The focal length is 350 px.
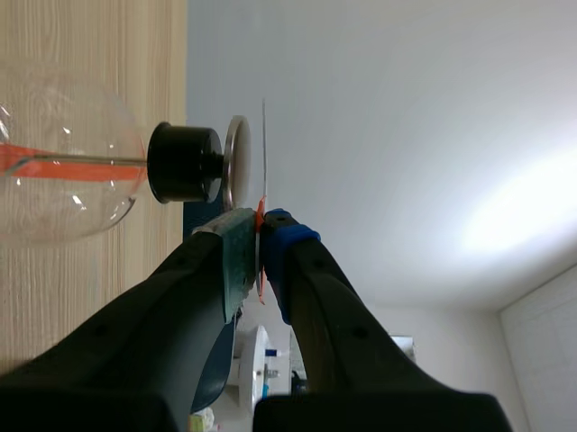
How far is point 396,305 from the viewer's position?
264.0 cm

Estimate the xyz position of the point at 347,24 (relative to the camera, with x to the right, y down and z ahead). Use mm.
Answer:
(141, -499, 920)

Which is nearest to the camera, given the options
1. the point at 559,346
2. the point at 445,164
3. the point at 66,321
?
the point at 66,321

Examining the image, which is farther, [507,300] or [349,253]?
[507,300]

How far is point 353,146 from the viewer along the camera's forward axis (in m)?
1.30

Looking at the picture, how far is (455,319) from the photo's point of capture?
264.7cm

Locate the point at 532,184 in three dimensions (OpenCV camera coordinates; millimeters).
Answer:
(987, -120, 1441)

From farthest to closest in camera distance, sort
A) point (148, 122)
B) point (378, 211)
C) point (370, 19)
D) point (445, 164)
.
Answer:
point (378, 211), point (445, 164), point (370, 19), point (148, 122)

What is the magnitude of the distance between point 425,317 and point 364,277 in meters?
0.76

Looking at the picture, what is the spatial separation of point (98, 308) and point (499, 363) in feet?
9.45

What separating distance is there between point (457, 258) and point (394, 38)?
4.799 ft

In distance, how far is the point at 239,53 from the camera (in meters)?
0.99

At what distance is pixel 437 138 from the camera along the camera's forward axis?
1253mm

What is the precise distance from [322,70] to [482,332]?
2425 mm

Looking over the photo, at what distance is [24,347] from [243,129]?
21.8 centimetres

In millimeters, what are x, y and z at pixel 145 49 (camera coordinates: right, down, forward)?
(-171, -190, 402)

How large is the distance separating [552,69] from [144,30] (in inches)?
44.46

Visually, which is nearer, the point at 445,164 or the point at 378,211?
the point at 445,164

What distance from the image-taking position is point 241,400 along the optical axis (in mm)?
2136

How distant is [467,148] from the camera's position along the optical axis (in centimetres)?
129.2

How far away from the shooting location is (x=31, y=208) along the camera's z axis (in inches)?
9.29

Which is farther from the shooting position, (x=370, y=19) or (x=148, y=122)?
(x=370, y=19)

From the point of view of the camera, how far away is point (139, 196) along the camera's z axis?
40.2 cm
